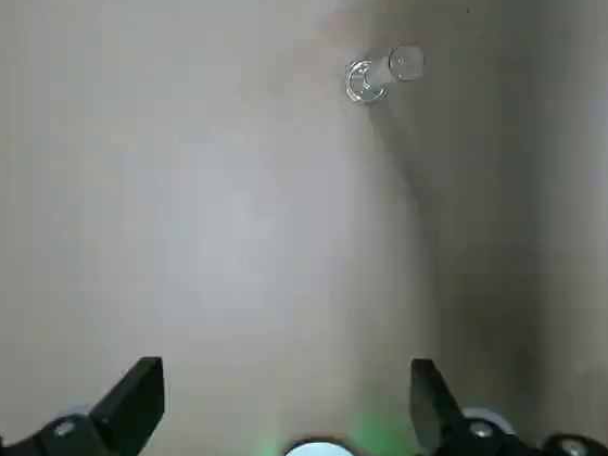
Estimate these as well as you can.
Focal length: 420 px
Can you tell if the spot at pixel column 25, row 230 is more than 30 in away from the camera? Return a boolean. False
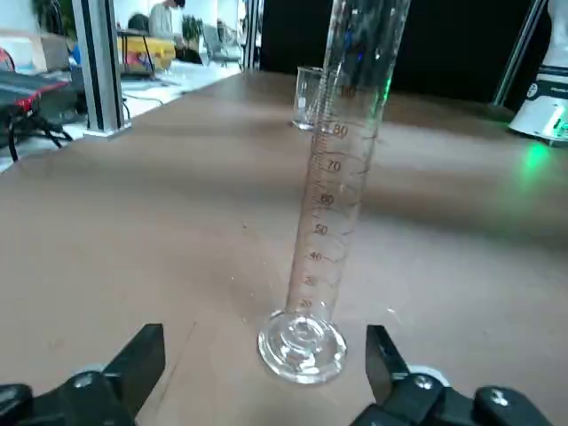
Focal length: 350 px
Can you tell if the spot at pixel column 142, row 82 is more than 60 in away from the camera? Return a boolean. False
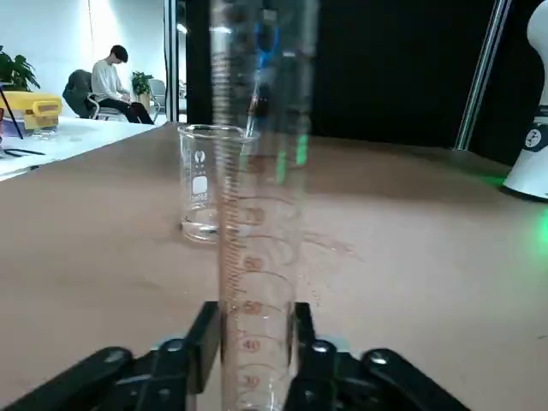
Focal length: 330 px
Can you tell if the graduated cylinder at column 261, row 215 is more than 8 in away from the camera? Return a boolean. False
